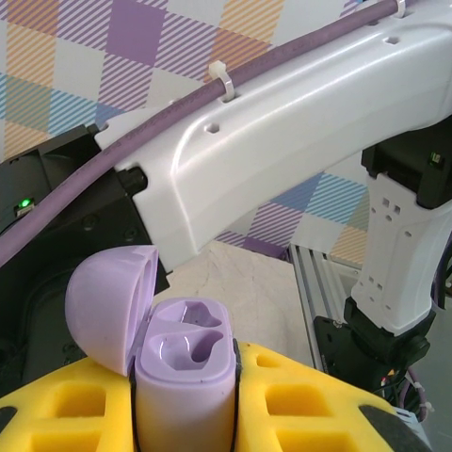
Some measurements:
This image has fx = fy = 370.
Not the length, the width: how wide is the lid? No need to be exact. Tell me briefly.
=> Around 2 cm across.
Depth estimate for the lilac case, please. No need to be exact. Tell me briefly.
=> The depth is 8 cm.
